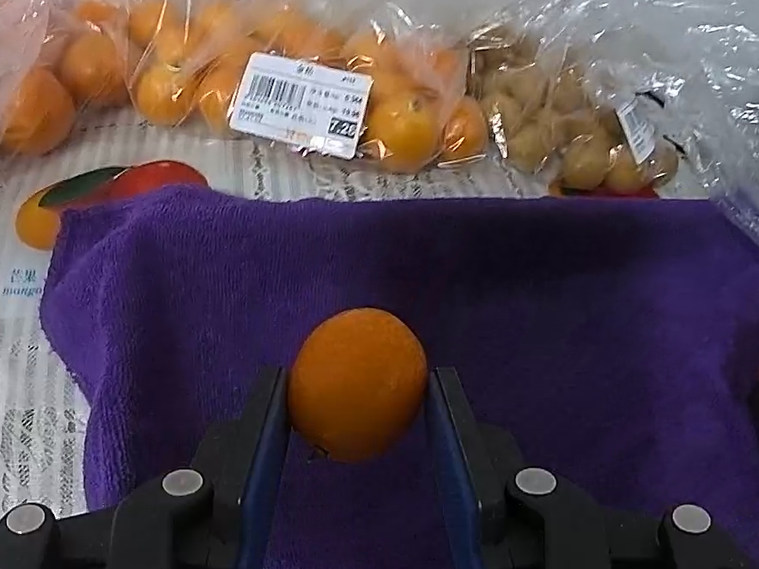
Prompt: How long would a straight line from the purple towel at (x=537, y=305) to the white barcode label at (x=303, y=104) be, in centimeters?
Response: 12.9

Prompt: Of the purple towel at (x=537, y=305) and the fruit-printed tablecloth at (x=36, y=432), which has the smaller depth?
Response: fruit-printed tablecloth

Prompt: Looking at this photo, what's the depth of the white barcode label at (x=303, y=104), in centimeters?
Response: 22.2

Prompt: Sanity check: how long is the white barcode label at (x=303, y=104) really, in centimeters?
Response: 5.8

